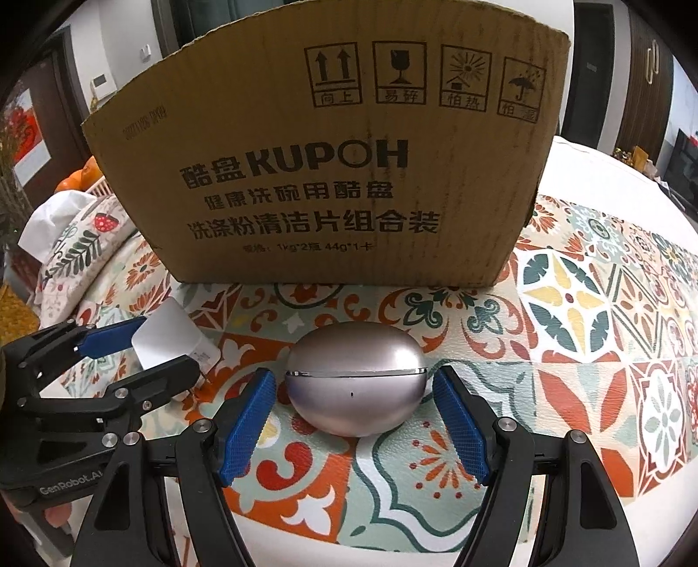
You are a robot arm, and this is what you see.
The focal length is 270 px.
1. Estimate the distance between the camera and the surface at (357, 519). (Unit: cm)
8.9 cm
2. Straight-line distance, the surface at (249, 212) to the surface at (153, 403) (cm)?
10.1 cm
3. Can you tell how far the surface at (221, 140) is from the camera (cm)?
8.6 cm
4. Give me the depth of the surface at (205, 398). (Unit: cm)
12.7 cm
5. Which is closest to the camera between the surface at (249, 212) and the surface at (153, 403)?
The surface at (153, 403)
